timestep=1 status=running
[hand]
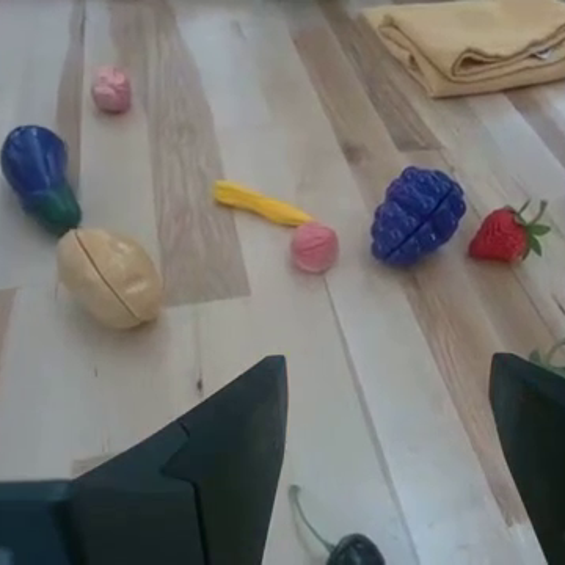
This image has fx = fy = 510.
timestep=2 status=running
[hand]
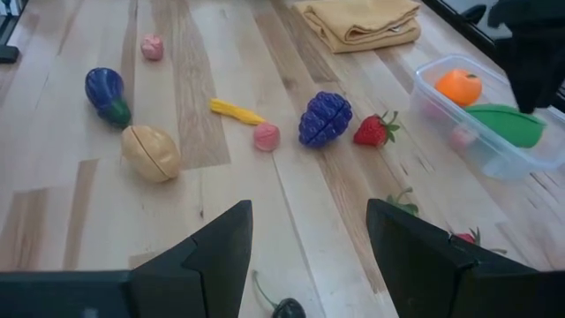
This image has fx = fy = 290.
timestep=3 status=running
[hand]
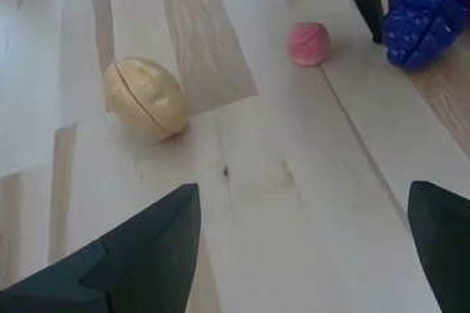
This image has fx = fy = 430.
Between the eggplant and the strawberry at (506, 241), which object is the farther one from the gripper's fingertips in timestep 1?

eggplant

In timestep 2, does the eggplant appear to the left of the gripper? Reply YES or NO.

YES

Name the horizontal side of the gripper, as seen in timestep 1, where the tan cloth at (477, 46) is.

right

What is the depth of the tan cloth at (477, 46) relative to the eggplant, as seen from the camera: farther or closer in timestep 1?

farther

